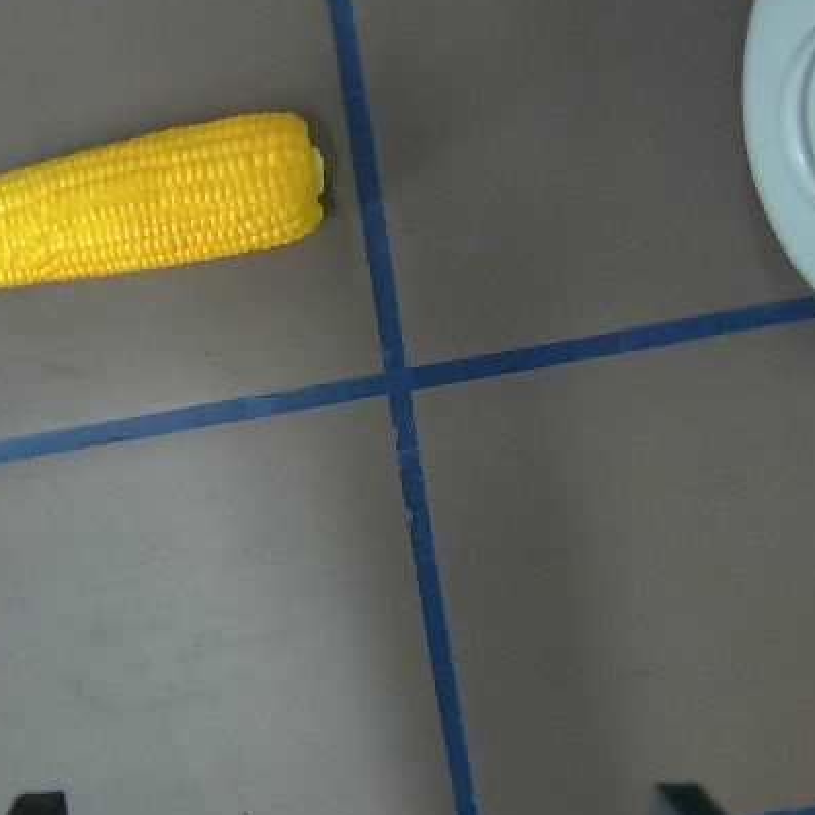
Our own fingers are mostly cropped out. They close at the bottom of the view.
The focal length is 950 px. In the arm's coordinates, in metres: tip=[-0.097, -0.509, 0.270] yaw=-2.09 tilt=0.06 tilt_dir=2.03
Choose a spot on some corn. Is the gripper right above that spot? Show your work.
Corn: at (226, 187)
Where the gripper would land: (324, 504)
Offset right in the picture ~ -0.038 m
Offset up in the picture ~ 0.131 m
Picture right, in the arm's axes = (cos(yaw), sin(yaw)) = (cos(-2.09), sin(-2.09)) = (-0.496, -0.868)
Picture up, in the arm's axes = (-sin(yaw), cos(yaw)) = (0.868, -0.496)
Move = offset right * picture right + offset up * picture up = -0.038 * (-0.496, -0.868) + 0.131 * (0.868, -0.496) = (0.133, -0.032) m
Goal = tip + move = (-0.097, -0.509) + (0.133, -0.032) = (0.036, -0.541) m
Distance to move = sqrt(0.133**2 + (-0.032)**2) = 0.137 m
Lined up (within 0.02 m)? 0.137 >= 0.02, so no
